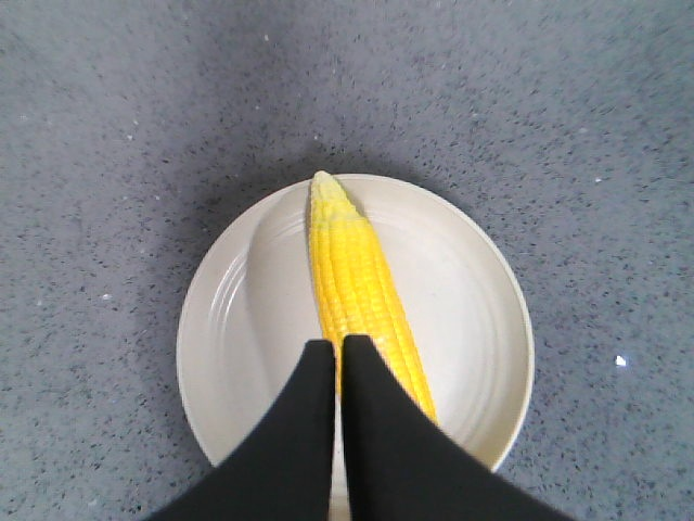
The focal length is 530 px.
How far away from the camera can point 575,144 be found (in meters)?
0.346

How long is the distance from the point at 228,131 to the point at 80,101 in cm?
9.9

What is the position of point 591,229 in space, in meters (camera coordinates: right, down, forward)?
(0.160, -0.005, 0.335)

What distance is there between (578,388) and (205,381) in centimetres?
21.7

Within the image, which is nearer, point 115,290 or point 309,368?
point 309,368

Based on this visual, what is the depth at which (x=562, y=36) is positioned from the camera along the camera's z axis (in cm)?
36.0

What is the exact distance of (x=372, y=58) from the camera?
359mm

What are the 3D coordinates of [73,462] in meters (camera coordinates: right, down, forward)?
(-0.151, 0.131, 0.311)

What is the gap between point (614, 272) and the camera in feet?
1.081

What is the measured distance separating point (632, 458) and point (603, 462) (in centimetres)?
1.7

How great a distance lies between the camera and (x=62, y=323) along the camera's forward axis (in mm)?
326

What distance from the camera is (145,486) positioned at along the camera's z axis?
309 millimetres

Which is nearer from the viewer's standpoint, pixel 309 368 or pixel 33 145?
pixel 309 368

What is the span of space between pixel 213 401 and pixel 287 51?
0.228 metres

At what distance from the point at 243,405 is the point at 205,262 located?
0.085m

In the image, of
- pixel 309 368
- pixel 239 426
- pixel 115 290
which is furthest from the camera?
pixel 115 290

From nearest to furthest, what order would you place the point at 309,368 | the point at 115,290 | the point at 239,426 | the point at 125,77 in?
the point at 309,368
the point at 239,426
the point at 115,290
the point at 125,77

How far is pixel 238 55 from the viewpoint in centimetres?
36.0

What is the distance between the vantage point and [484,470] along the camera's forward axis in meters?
0.071

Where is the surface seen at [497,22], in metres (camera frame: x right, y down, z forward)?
(0.110, -0.145, 0.362)

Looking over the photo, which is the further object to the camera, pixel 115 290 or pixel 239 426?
pixel 115 290

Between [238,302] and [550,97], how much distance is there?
0.240 m

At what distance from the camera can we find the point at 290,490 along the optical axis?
66 millimetres
